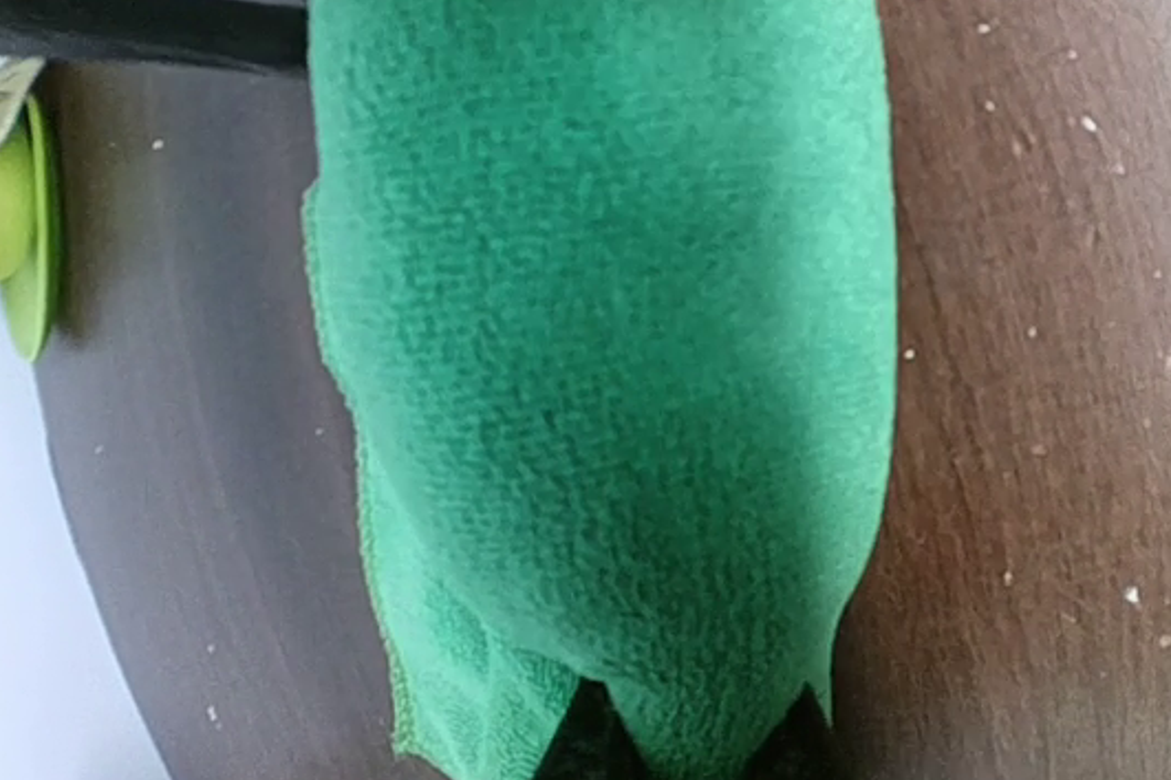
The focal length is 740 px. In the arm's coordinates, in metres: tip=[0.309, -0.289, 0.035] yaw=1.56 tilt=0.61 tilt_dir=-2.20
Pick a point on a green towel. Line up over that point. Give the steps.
Green towel: at (603, 201)
Going straight down, the gripper lands at: (772, 597)
Gap right in the image ≈ 0.003 m
Gap up in the image ≈ 0.063 m
Image right, in the arm's axes = (cos(yaw), sin(yaw)) = (cos(1.56), sin(1.56)) = (0.011, 1.000)
Image up, in the arm's axes = (-sin(yaw), cos(yaw)) = (-1.000, 0.011)
Move = gap right × image right + gap up × image up = 0.003 × (0.011, 1.000) + 0.063 × (-1.000, 0.011) = (-0.063, 0.004) m
New position = tip + move = (0.309, -0.289) + (-0.063, 0.004) = (0.246, -0.285) m
Length of the move = √((-0.063)² + 0.004²) = 0.063 m
Lined up already (within 0.02 m)? 0.063 ≥ 0.02, so no
